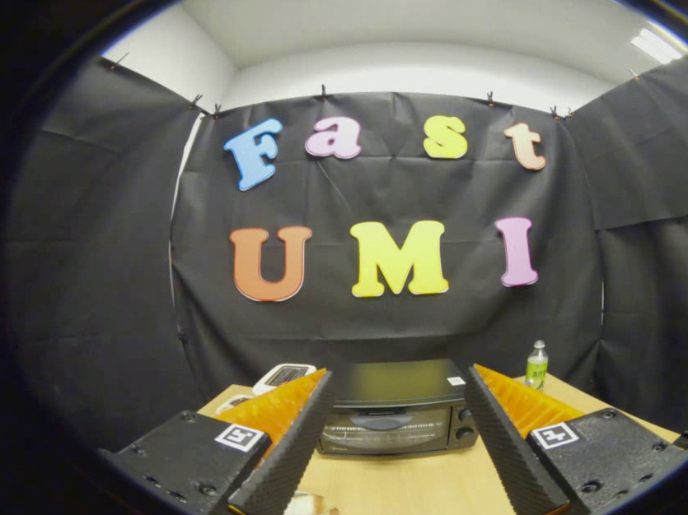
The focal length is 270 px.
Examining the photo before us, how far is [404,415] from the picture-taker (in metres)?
0.38

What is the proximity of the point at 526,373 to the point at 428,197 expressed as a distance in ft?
2.56

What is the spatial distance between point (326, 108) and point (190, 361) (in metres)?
1.38

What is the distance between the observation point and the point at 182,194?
1012 mm

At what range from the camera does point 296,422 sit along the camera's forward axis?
0.285 ft

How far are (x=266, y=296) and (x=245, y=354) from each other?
0.881 feet

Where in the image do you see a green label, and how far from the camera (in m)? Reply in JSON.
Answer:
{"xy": [534, 368], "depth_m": 0.527}

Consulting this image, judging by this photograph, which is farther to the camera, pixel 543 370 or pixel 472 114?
pixel 472 114

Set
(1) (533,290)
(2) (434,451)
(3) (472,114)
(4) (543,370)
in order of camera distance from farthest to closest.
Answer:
(3) (472,114) → (1) (533,290) → (4) (543,370) → (2) (434,451)

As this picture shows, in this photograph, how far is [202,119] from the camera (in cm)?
111.4

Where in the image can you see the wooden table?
(410, 489)

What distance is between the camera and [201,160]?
3.531 feet

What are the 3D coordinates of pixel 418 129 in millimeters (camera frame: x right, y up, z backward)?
(288, 640, -1012)

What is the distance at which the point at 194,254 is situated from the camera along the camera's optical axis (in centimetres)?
97.6

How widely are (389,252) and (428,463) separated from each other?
0.76 m

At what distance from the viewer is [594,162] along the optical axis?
0.76m

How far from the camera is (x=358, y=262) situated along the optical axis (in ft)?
3.10

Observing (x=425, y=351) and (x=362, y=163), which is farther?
(x=362, y=163)

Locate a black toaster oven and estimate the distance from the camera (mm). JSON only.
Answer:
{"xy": [394, 411], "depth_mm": 389}

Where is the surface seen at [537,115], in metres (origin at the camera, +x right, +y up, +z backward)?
(0.941, 0.890, -0.943)
